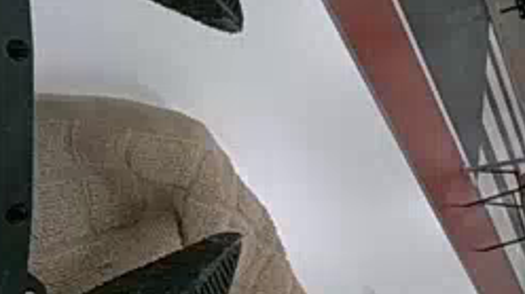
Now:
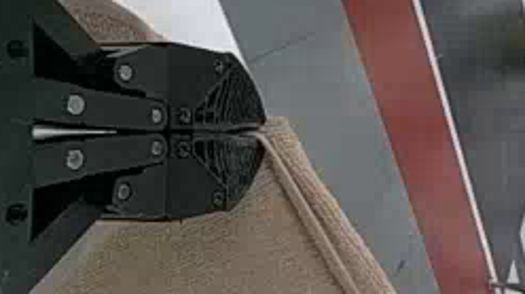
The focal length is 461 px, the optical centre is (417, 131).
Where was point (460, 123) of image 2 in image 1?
[410, 17]
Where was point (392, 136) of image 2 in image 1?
[348, 33]
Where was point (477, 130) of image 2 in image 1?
[427, 22]
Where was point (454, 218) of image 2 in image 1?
[421, 112]
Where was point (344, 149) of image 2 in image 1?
hidden
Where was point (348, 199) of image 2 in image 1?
hidden
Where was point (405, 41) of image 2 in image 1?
out of view
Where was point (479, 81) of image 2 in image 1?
out of view
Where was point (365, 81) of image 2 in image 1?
out of view
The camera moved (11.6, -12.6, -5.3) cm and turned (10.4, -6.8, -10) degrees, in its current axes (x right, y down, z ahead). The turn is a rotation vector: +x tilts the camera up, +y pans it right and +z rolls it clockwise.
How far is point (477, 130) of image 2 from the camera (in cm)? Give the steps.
In image 1: (427, 22)
Lens distortion: small
Without the rotation = (427, 22) rotated by (-10.4, 6.8, 10) degrees = (492, 115)
Parallax in x = 492 - 477 = 15 px
Pixels from centre = 492 - 417 = 75 px
Depth = (focal length * move right - pixels from centre * move ahead) / parallax = (461 * 11.6 - 75 * (-5.3)) / 15 = (5347.6 - (-397.5)) / 15 = 5745.1 / 15 = 383.0 cm
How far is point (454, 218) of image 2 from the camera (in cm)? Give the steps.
In image 1: (421, 112)
Lens distortion: small
Without the rotation = (421, 112) rotated by (-10.4, 6.8, 10) degrees = (472, 202)
Parallax in x = 472 - 454 = 18 px
Pixels from centre = 472 - 417 = 55 px
Depth = (focal length * move right - pixels from centre * move ahead) / parallax = (461 * 11.6 - 55 * (-5.3)) / 18 = (5347.6 - (-291.5)) / 18 = 5639.1 / 18 = 313.3 cm
